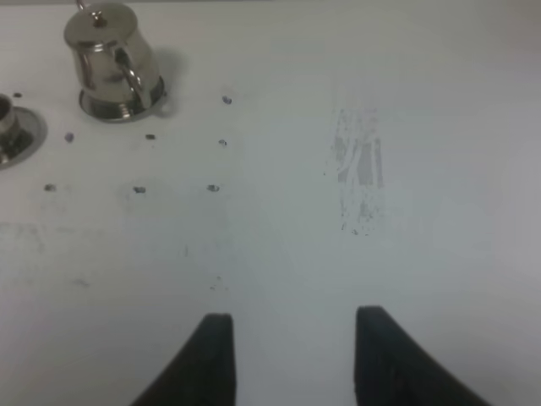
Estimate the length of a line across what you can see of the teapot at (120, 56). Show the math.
Real size ≈ 7.7 cm
Edges: (75, 67), (150, 49)
Size in pixels = √((150 - 75)² + (67 - 49)²) = 77 px
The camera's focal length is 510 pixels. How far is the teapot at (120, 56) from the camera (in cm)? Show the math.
Depth = focal length × real size / size in pixels = 510 × 7.7 / 77 = 51.0 cm
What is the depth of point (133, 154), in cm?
51.9
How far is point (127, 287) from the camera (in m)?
0.423
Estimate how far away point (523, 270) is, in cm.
41.8
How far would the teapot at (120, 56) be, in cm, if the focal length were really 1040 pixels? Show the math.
Depth = focal length × real size / size in pixels = 1040 × 7.7 / 77 = 104.0 cm
